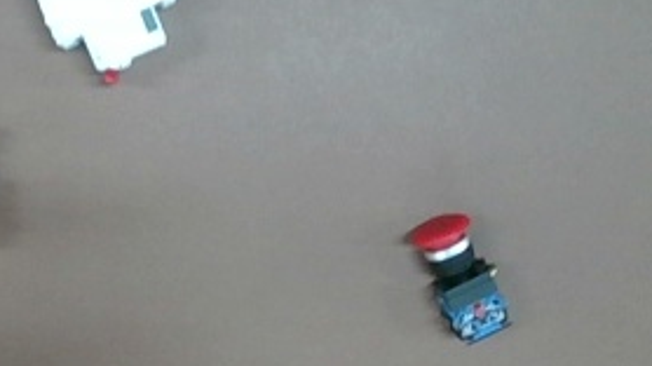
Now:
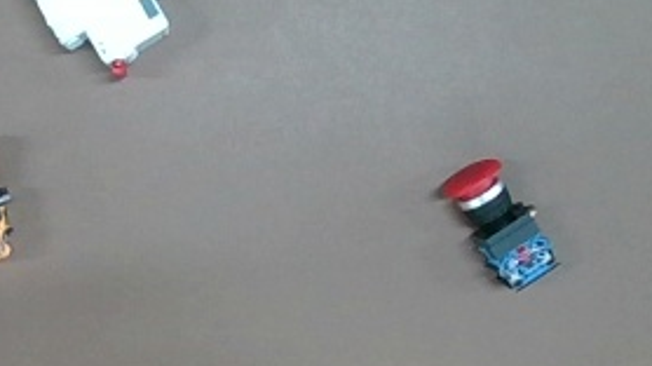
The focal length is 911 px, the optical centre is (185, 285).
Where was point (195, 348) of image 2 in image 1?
[150, 357]
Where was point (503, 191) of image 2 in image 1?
[468, 247]
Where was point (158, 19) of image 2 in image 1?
[156, 34]
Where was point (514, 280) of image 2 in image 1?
[467, 334]
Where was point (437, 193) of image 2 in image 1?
[405, 239]
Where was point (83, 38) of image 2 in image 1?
[79, 41]
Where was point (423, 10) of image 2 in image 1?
[417, 59]
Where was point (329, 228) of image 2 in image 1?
[296, 258]
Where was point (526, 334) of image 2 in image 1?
out of view
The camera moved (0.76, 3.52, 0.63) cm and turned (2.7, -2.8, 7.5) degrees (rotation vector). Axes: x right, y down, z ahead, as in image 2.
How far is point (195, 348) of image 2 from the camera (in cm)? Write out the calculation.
Match in image 1: (150, 357)
Lens distortion: small
With the camera's turn undone = (150, 357) rotated by (-2.7, 2.8, -7.5) degrees = (207, 401)
Parallax in y = 401 - 348 = 53 px
Pixels from centre = 401 - 285 = 116 px
Depth = (focal length * move down - pixels from centre * move ahead) / parallax = (911 * 3.52 - 116 * 0.63) / 53 = (3206.72 - 73.08) / 53 = 3133.64 / 53 = 59.1 cm
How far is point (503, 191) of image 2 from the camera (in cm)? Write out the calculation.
Match in image 1: (468, 247)
Lens distortion: small
With the camera's turn undone = (468, 247) rotated by (-2.7, 2.8, -7.5) degrees = (512, 249)
Parallax in y = 249 - 191 = 58 px
Pixels from centre = 249 - 285 = -36 px
Depth = (focal length * move down - pixels from centre * move ahead) / parallax = (911 * 3.52 - (-36) * 0.63) / 58 = (3206.72 - (-22.68)) / 58 = 3229.4 / 58 = 55.7 cm
